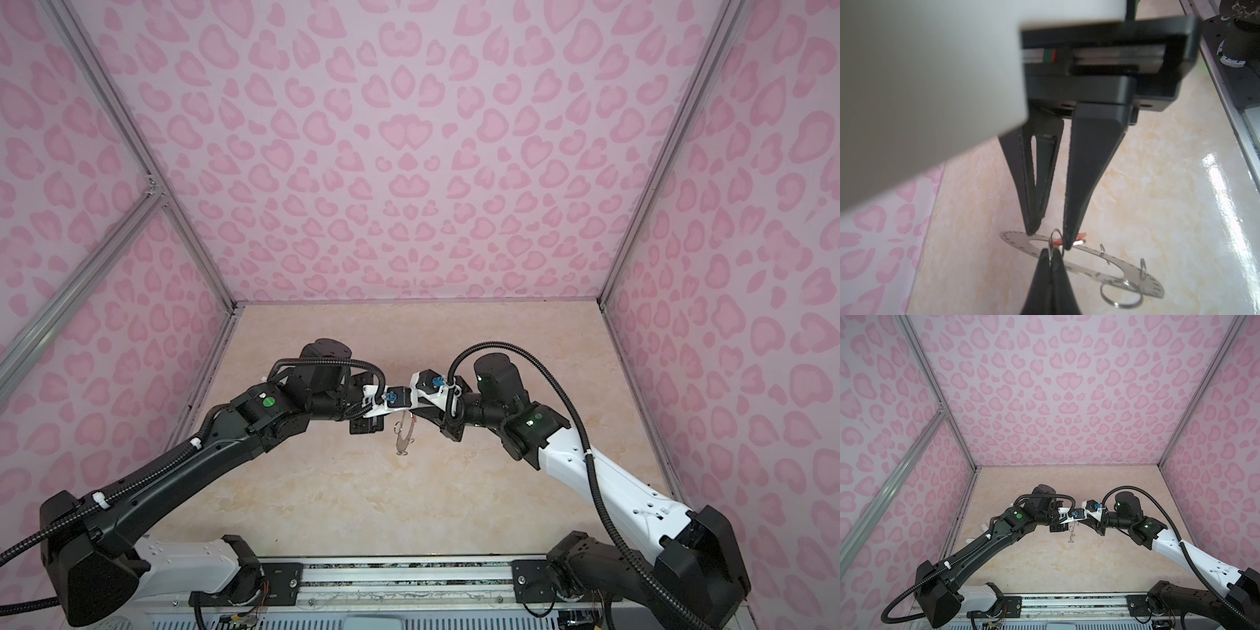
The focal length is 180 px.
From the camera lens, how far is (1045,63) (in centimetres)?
7.3

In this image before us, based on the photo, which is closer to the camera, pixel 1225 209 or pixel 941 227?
pixel 1225 209

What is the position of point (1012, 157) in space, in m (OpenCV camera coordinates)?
(-0.020, 0.000, 0.093)

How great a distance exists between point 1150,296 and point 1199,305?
56 mm

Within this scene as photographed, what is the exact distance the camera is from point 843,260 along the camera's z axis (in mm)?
378

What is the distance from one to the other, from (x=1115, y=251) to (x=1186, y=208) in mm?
126

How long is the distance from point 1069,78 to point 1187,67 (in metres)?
0.04

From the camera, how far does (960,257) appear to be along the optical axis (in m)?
0.42

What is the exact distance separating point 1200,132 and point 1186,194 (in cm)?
10.3

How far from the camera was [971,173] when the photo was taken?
1.667ft

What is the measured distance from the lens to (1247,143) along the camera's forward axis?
0.27 meters

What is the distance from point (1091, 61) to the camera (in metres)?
0.07

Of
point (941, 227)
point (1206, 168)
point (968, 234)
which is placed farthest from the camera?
point (941, 227)

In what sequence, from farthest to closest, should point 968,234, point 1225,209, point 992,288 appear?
point 968,234 > point 992,288 > point 1225,209

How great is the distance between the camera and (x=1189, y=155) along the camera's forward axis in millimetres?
294

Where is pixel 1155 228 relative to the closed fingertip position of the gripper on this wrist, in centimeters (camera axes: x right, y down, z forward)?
(16.7, 5.5, 18.5)

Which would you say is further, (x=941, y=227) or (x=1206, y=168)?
(x=941, y=227)

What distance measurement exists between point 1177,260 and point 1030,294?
0.934 feet

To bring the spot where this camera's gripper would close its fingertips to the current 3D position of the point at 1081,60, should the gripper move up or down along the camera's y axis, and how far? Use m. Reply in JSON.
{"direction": "up", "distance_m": 0.087}

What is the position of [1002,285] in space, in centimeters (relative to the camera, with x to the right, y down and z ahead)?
(-9.5, 24.1, 35.3)

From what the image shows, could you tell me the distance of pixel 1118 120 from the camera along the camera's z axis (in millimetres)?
64

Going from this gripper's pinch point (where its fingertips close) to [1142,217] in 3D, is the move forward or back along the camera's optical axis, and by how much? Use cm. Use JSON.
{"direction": "forward", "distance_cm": 19.8}

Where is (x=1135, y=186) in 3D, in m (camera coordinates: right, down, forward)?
(0.151, 0.049, 0.313)

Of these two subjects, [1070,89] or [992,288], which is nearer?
[1070,89]

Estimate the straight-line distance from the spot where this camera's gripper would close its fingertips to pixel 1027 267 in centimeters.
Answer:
29.5

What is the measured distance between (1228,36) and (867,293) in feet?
2.82

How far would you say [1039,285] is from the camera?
0.224 ft
